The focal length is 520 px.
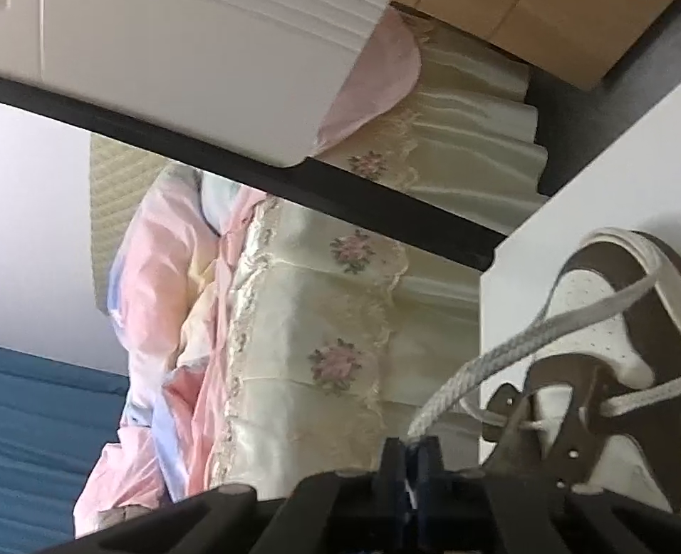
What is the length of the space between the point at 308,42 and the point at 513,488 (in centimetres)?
29.8

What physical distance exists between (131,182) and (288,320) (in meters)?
1.198

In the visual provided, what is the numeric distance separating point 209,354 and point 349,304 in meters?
0.401

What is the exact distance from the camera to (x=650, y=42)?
0.796 metres

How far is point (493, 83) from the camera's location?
3.093 feet

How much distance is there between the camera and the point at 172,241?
3.553 feet

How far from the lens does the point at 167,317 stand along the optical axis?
106.2 cm

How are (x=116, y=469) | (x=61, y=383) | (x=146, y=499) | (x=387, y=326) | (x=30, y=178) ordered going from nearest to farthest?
(x=387, y=326) < (x=146, y=499) < (x=116, y=469) < (x=30, y=178) < (x=61, y=383)

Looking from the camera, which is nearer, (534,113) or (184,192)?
(534,113)

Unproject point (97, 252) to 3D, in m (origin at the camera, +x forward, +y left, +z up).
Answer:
(1.926, 0.948, 0.109)

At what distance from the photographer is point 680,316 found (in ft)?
0.688

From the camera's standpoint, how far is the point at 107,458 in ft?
3.868

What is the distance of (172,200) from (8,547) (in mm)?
2469

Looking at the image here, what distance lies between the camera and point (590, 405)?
0.205m

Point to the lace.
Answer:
[528, 344]

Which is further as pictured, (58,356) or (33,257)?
(58,356)

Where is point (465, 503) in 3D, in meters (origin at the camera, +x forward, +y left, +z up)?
(0.088, -0.022, -0.040)

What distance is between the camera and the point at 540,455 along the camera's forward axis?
0.218 metres
